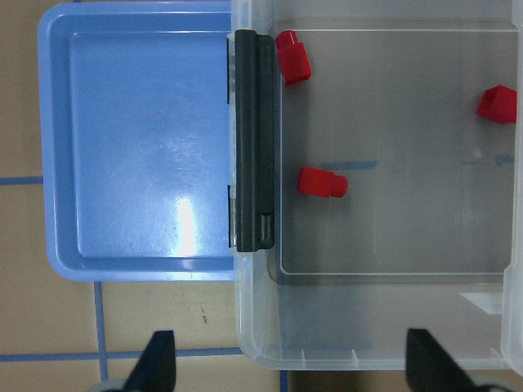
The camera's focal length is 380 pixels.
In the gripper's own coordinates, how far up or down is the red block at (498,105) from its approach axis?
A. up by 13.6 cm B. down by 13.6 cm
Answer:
A
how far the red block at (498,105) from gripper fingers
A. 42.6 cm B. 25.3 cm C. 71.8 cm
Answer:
A
